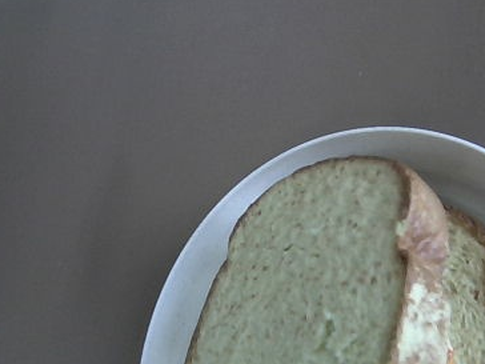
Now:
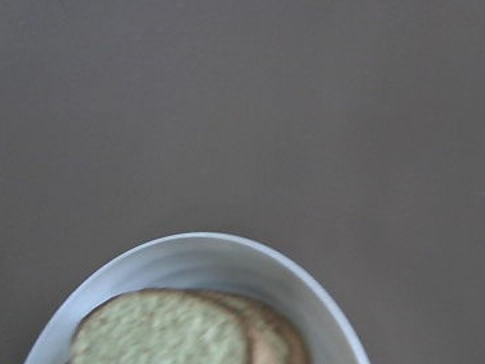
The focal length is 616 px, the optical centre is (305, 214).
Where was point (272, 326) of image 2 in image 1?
[464, 224]
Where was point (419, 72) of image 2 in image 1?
out of view
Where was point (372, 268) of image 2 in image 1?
out of view
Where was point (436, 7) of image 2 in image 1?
out of view
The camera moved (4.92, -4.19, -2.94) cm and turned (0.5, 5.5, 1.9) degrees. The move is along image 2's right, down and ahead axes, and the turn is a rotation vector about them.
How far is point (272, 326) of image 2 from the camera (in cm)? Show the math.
Same point in image 1: (464, 224)
Lens distortion: small
Without the rotation = (464, 224) rotated by (-0.5, -5.5, -1.9) degrees = (403, 225)
Parallax in x = 403 - 272 = 131 px
Pixels from centre = 403 - 305 = 98 px
Depth = (focal length * move right - pixels from centre * move ahead) / parallax = (616 * 4.92 - 98 * (-2.94)) / 131 = (3030.72 - (-288.12)) / 131 = 3318.84 / 131 = 25.3 cm
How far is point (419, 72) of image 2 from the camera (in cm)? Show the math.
Same point in image 1: out of view, so can't triangulate
Depth by eye ≈ 27.4 cm
